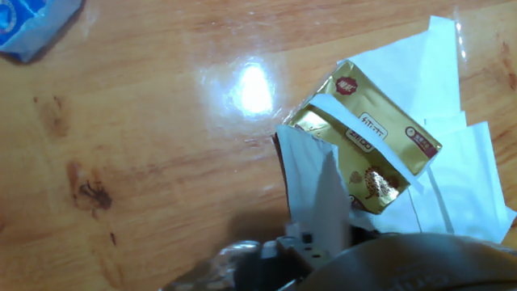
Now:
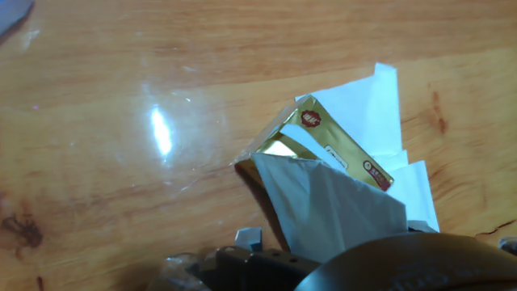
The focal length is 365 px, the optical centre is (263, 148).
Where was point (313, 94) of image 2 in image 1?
[353, 58]
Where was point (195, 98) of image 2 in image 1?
[236, 70]
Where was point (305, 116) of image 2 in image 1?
[341, 84]
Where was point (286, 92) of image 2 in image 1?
[327, 57]
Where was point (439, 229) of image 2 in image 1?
[501, 196]
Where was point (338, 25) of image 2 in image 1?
out of view
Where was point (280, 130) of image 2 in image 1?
[311, 101]
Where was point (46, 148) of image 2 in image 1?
[108, 124]
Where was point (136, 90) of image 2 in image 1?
[180, 67]
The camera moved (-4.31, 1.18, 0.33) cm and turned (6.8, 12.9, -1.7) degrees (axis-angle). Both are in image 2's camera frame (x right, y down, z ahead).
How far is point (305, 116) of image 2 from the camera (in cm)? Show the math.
Match in image 1: (341, 84)
Lens distortion: small
With the camera's turn undone = (341, 84) rotated by (-6.8, -12.9, 1.7) degrees = (258, 130)
Parallax in x = 258 - 305 = -47 px
Pixels from centre = 258 - 263 = -5 px
Depth = (focal length * move right - pixels from centre * move ahead) / parallax = (365 * (-4.31) - (-5) * 0.33) / (-47) = (-1573.15 - (-1.65)) / (-47) = -1571.5 / (-47) = 33.4 cm
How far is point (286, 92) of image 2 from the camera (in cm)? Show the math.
Match in image 1: (327, 57)
Lens distortion: small
With the camera's turn undone = (327, 57) rotated by (-6.8, -12.9, 1.7) degrees = (246, 104)
Parallax in x = 246 - 286 = -40 px
Pixels from centre = 246 - 263 = -17 px
Depth = (focal length * move right - pixels from centre * move ahead) / parallax = (365 * (-4.31) - (-17) * 0.33) / (-40) = (-1573.15 - (-5.61)) / (-40) = -1567.54 / (-40) = 39.2 cm
